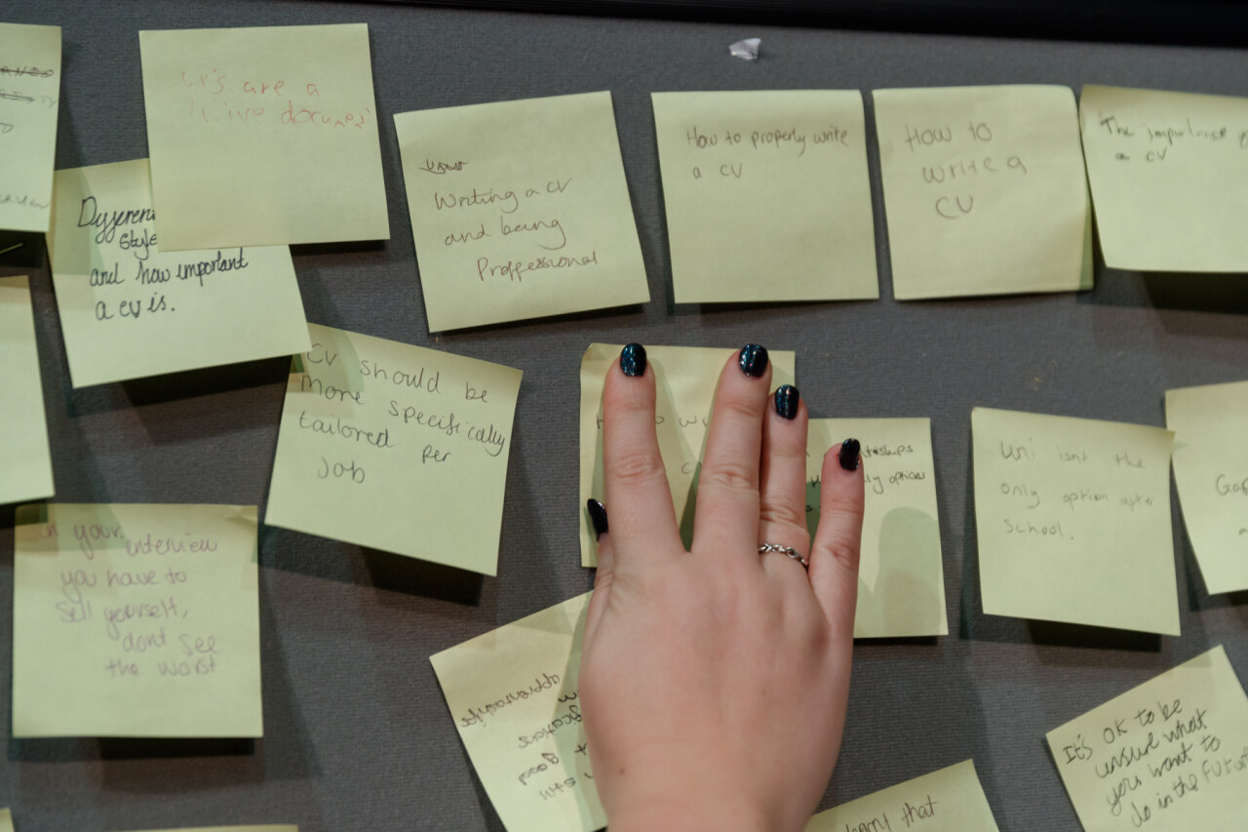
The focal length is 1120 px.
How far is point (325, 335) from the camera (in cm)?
39.1
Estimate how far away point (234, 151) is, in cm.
38.5
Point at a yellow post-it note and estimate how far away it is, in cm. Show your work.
Location: (160, 286)
Endpoints: (48, 236), (304, 348)
Span in pixels = sqrt((304 - 48)^2 + (348 - 236)^2) = 279 px
Real span ≈ 9.5 cm
Distance from the camera = focal length * real span / span in pixels = 1120 * 9.5 / 279 = 38.1 cm
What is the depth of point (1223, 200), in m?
0.443
